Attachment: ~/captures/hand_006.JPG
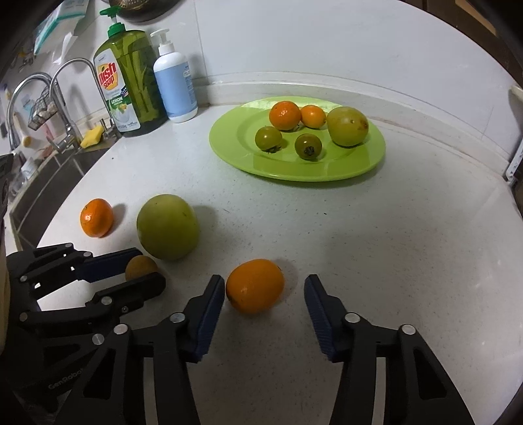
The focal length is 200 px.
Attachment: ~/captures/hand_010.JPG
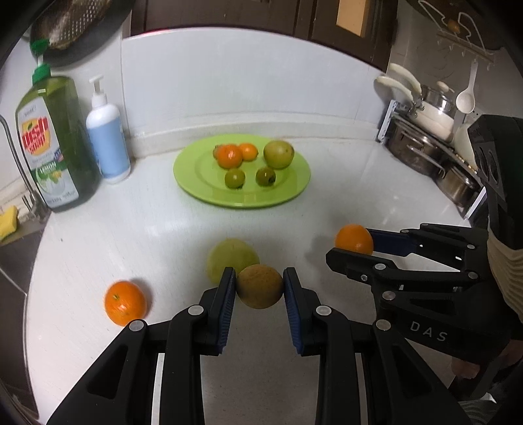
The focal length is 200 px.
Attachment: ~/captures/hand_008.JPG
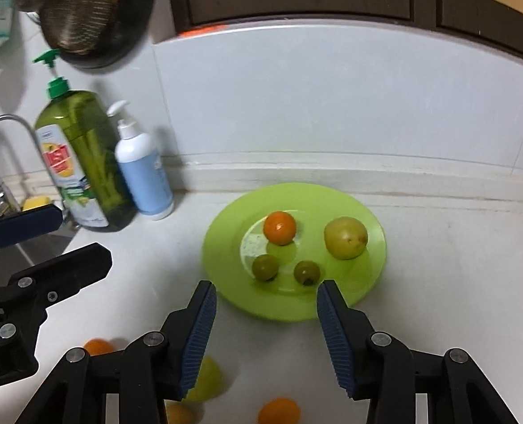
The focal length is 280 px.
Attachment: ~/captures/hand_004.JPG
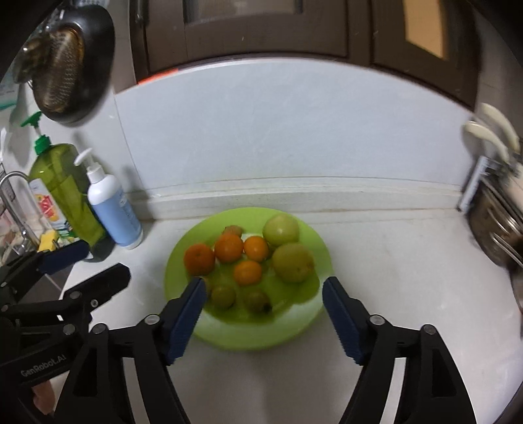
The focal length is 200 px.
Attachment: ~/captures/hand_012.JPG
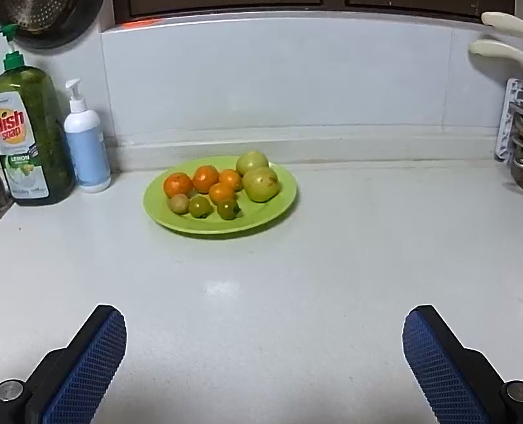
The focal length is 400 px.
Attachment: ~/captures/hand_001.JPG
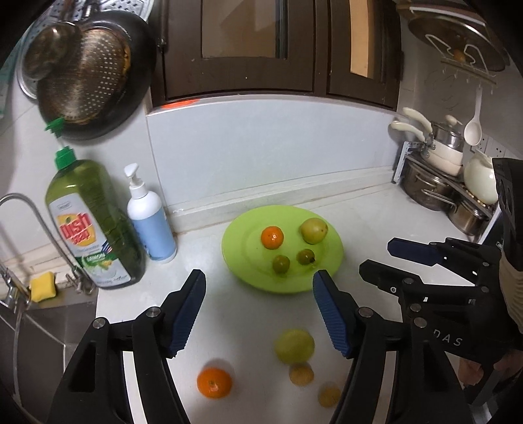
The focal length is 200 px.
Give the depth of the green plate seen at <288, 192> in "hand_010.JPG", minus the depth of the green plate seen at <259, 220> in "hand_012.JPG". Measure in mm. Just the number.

-231

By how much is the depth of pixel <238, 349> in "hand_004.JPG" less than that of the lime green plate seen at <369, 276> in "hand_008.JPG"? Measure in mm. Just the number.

100

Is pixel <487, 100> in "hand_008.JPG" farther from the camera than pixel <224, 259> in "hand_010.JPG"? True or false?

True.

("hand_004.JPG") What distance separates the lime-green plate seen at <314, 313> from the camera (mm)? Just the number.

192

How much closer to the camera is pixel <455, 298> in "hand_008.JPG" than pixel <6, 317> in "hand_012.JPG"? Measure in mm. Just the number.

124

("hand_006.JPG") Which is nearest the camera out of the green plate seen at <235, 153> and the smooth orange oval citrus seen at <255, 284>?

smooth orange oval citrus

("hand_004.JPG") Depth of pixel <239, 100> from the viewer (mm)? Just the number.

228

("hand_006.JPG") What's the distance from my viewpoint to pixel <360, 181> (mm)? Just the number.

188

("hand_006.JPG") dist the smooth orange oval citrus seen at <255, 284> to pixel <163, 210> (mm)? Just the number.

78

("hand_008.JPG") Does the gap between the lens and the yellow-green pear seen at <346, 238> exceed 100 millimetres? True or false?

True.

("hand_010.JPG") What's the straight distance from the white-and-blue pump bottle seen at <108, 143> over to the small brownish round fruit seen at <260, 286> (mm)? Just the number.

301

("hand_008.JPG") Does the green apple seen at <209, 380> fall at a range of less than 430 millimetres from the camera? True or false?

True.

